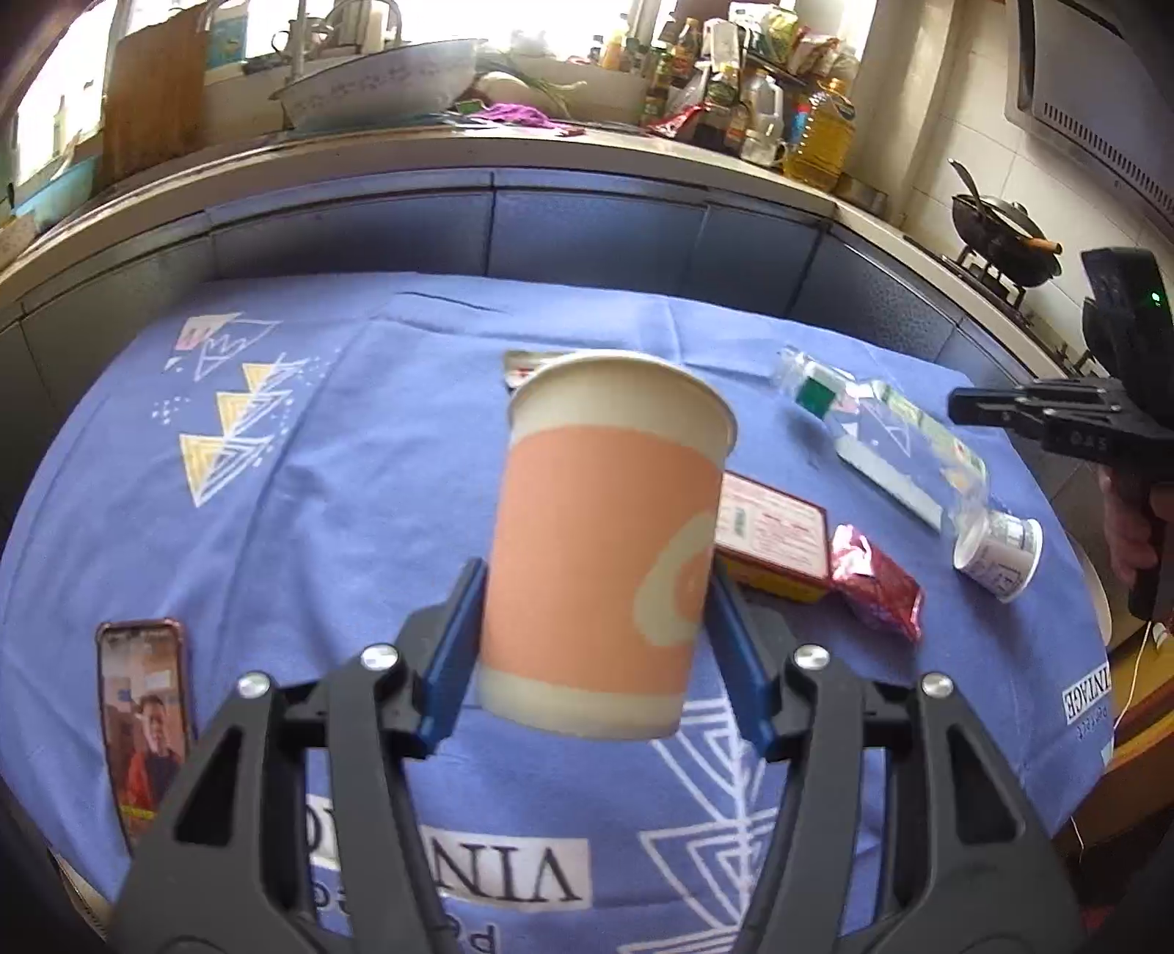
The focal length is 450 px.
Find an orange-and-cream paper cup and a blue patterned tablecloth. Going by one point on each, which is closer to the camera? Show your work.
Orange-and-cream paper cup: pixel (613, 544), depth ≈ 8.9 cm
Blue patterned tablecloth: pixel (367, 514), depth ≈ 21.4 cm
Comparison: 8.9 < 21.4
Answer: orange-and-cream paper cup
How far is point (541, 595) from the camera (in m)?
0.088
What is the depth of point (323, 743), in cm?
6.1
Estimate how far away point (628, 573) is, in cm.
8.8
